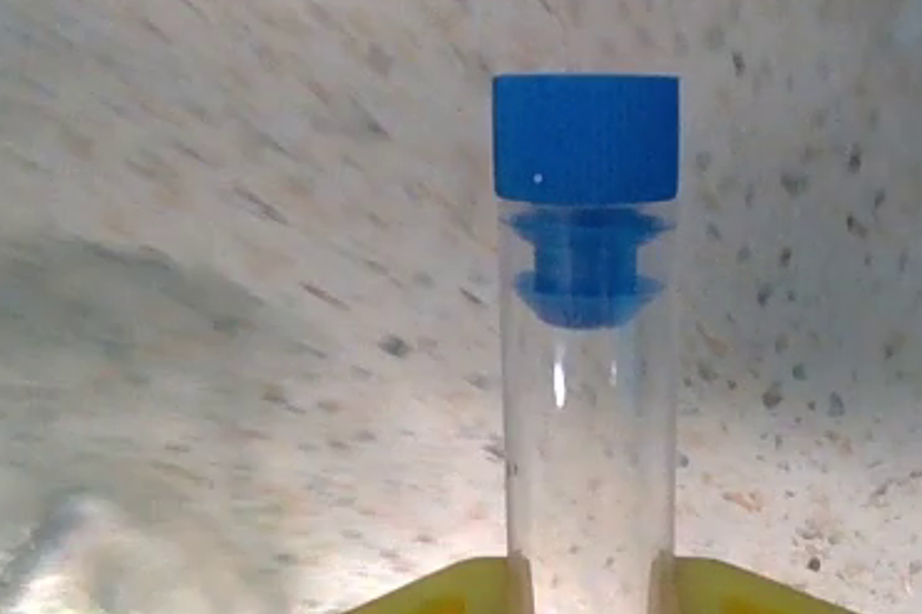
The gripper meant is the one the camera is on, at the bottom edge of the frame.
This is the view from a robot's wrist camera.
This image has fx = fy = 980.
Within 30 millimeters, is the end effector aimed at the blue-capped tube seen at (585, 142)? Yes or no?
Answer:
No
